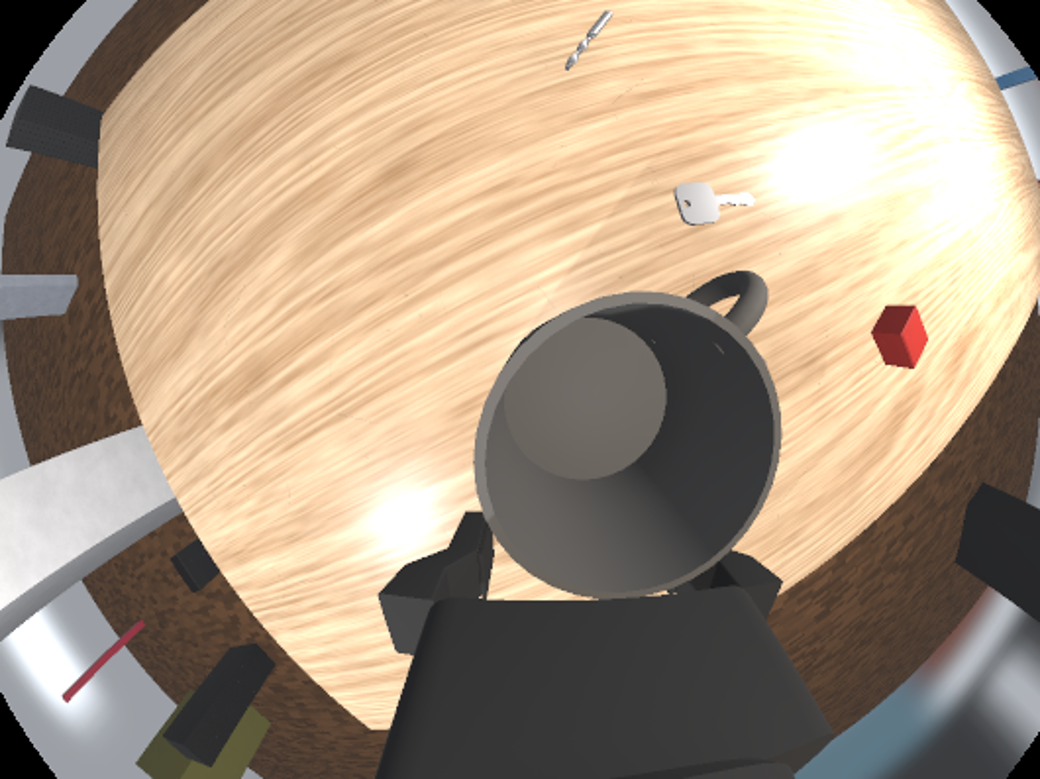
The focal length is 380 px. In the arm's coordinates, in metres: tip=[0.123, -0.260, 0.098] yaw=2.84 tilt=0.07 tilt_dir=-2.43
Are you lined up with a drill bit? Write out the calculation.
Drill bit: pixel (589, 36)
Where the gripper would land: (563, 488)
Gap right in the picture ≈ 0.017 m
Gap up in the picture ≈ 0.273 m
Picture right, in the arm's axes = (cos(yaw), sin(yaw)) = (cos(2.84), sin(2.84)) = (-0.955, 0.297)
Picture up, in the arm's axes = (-sin(yaw), cos(yaw)) = (-0.297, -0.955)
Move = gap right · picture right + gap up · picture up = 0.017 · (-0.955, 0.297) + 0.273 · (-0.297, -0.955) = (-0.097, -0.256) m
New position = tip + move = (0.123, -0.260) + (-0.097, -0.256) = (0.026, -0.516) m
Length of the move = √((-0.097)² + (-0.256)²) = 0.274 m
Lined up (within 0.02 m)? 0.274 ≥ 0.02, so no
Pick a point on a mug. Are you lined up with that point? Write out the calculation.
Mug: pixel (630, 440)
Where the gripper would land: (563, 488)
Gap right in the picture ≈ 0.034 m
Gap up in the picture ≈ 0.028 m
Picture right, in the arm's axes = (cos(yaw), sin(yaw)) = (cos(2.84), sin(2.84)) = (-0.955, 0.297)
Picture up, in the arm's axes = (-sin(yaw), cos(yaw)) = (-0.297, -0.955)
Move = gap right · picture right + gap up · picture up = 0.034 · (-0.955, 0.297) + 0.028 · (-0.297, -0.955) = (-0.041, -0.017) m
New position = tip + move = (0.123, -0.260) + (-0.041, -0.017) = (0.082, -0.277) m
Length of the move = √((-0.041)² + (-0.017)²) = 0.044 m
Lined up (within 0.02 m)? 0.044 ≥ 0.02, so no
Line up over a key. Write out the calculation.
Key: pixel (705, 203)
Where the gripper would land: (563, 488)
Gap right in the picture ≈ 0.077 m
Gap up in the picture ≈ 0.160 m
Picture right, in the arm's axes = (cos(yaw), sin(yaw)) = (cos(2.84), sin(2.84)) = (-0.955, 0.297)
Picture up, in the arm's axes = (-sin(yaw), cos(yaw)) = (-0.297, -0.955)
Move = gap right · picture right + gap up · picture up = 0.077 · (-0.955, 0.297) + 0.160 · (-0.297, -0.955) = (-0.121, -0.130) m
New position = tip + move = (0.123, -0.260) + (-0.121, -0.130) = (0.002, -0.390) m
Length of the move = √((-0.121)² + (-0.130)²) = 0.178 m
Lined up already (within 0.02 m)? 0.178 ≥ 0.02, so no
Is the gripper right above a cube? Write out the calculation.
Cube: pixel (899, 336)
Where the gripper would land: (563, 488)
Gap right in the picture ≈ 0.224 m
Gap up in the picture ≈ 0.099 m
Picture right, in the arm's axes = (cos(yaw), sin(yaw)) = (cos(2.84), sin(2.84)) = (-0.955, 0.297)
Picture up, in the arm's axes = (-sin(yaw), cos(yaw)) = (-0.297, -0.955)
Move = gap right · picture right + gap up · picture up = 0.224 · (-0.955, 0.297) + 0.099 · (-0.297, -0.955) = (-0.243, -0.028) m
New position = tip + move = (0.123, -0.260) + (-0.243, -0.028) = (-0.120, -0.288) m
Length of the move = √((-0.243)² + (-0.028)²) = 0.245 m
Lined up (within 0.02 m)? 0.245 ≥ 0.02, so no
